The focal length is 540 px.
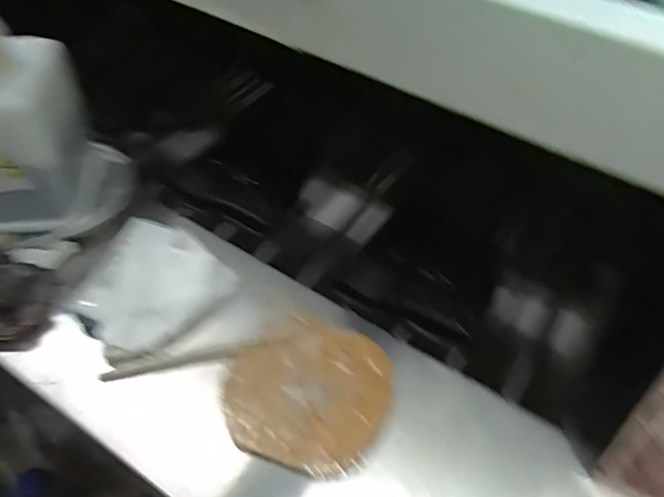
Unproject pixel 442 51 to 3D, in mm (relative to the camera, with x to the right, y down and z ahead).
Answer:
(110, -197, 538)

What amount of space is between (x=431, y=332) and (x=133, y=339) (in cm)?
30.7

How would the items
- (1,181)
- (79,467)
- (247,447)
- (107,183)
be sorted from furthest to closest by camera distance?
(79,467)
(107,183)
(1,181)
(247,447)

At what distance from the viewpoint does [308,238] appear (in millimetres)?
647

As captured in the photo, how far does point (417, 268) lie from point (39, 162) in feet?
1.370

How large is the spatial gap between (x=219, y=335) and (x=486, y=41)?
1.320ft

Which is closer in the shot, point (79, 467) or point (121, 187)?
point (121, 187)

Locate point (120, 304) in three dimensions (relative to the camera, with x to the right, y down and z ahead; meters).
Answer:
(-0.212, 0.056, 0.541)

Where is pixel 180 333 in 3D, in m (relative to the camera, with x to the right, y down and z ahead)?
(-0.152, 0.085, 0.543)

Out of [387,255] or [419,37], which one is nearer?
[419,37]

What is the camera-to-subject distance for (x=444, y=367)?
1.821ft

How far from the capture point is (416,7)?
47.4cm

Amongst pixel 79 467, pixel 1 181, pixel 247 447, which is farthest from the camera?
pixel 79 467

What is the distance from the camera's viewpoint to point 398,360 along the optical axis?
55.0cm

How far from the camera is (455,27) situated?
1.700 ft

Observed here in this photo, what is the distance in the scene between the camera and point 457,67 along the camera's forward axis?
56.0 centimetres

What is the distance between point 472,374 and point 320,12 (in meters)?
0.373

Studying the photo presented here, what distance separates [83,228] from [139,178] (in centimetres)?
15.9

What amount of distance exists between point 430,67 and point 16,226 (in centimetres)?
47.5

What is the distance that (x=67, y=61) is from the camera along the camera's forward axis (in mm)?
612

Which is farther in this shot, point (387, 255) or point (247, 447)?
point (387, 255)

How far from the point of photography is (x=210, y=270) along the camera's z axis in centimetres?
56.8

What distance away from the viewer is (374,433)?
0.495 metres
